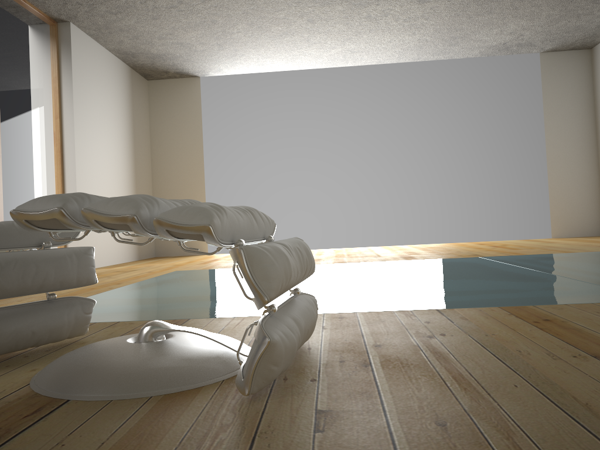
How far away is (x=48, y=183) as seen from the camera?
4.85 meters

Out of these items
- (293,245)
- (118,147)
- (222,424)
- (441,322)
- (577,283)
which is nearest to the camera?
(222,424)

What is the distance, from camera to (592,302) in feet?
6.20

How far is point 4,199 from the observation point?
4187 mm

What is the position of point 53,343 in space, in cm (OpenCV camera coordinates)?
(-78, 43, 165)

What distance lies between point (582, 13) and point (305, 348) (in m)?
5.68

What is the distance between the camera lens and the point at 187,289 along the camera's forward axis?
300 cm

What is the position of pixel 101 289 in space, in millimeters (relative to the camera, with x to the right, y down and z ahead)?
(-1240, 498, 3246)

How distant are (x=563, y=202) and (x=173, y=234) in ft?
22.3

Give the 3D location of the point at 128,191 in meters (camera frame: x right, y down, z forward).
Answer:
(-2.09, -0.21, 6.33)

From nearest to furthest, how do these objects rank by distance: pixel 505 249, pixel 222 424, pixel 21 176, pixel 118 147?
pixel 222 424 < pixel 21 176 < pixel 505 249 < pixel 118 147

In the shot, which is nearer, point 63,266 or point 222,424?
point 222,424

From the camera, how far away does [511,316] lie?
172 centimetres

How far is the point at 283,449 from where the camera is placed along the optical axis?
2.56 ft

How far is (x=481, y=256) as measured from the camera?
14.0 ft

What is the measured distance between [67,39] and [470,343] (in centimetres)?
505

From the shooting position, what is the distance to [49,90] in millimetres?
4942

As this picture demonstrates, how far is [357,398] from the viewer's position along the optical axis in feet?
3.24

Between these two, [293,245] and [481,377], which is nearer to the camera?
[481,377]

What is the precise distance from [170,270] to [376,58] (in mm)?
3973

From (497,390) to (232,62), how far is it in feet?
20.2

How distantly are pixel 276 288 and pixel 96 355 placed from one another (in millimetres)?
511

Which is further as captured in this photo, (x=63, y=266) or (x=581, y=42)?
(x=581, y=42)
